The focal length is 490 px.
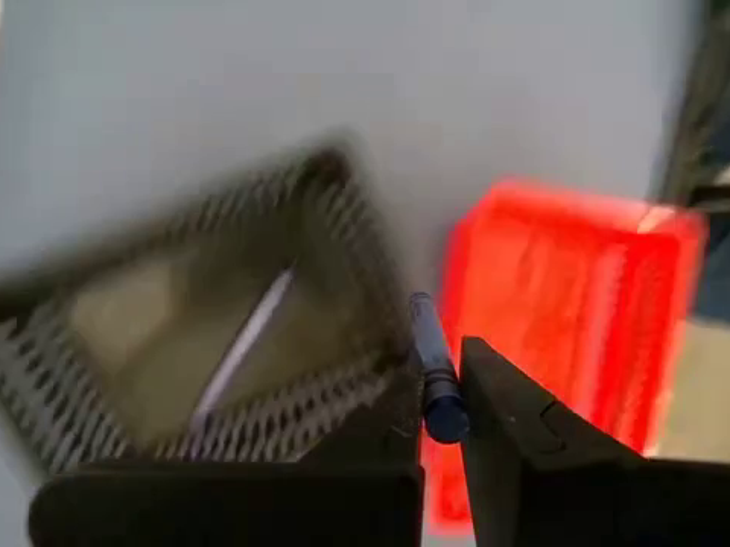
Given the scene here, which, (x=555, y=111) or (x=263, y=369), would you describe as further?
(x=555, y=111)

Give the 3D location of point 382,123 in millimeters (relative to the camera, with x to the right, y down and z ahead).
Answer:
(9, -75, 246)

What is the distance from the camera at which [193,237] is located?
22.8 centimetres

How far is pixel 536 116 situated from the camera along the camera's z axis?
10.45 inches

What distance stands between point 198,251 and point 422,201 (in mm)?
114

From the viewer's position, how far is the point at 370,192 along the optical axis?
0.250 meters

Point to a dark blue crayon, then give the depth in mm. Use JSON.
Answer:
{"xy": [426, 357], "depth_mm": 94}

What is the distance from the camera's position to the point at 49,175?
21.5 centimetres

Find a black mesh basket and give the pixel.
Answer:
[187, 357]

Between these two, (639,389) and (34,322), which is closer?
(34,322)

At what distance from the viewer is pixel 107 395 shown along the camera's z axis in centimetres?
22.5

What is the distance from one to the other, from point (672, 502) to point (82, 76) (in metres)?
0.251

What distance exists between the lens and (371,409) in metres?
0.071

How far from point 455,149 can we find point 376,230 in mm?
60

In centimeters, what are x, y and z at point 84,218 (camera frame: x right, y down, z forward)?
(-12.5, -2.5, 22.1)

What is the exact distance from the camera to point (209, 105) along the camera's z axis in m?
0.227

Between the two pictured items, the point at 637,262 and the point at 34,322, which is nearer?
the point at 34,322

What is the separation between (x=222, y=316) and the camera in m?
0.236

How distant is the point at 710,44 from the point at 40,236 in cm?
37.1
